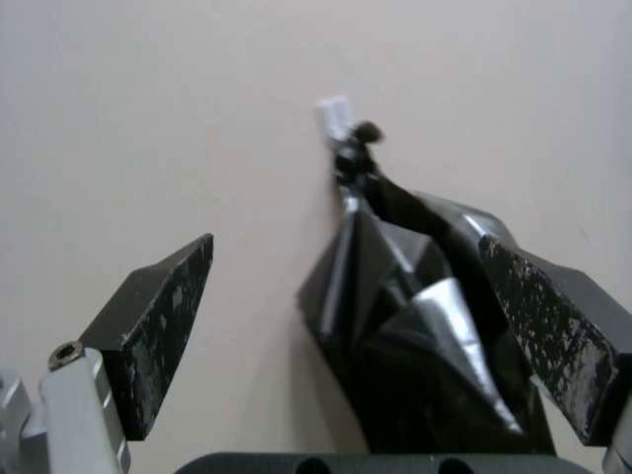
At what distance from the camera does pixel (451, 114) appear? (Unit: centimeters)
Depth: 48.8 cm.
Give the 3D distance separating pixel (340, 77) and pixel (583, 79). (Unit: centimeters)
Roughly 48.7 cm in a straight line.
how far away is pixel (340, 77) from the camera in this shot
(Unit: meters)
About 0.434 m from the camera.
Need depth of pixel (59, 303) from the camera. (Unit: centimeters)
It's 32.0 cm away.
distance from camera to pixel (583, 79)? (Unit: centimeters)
It's 58.7 cm away.
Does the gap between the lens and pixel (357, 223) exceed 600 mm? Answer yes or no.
no
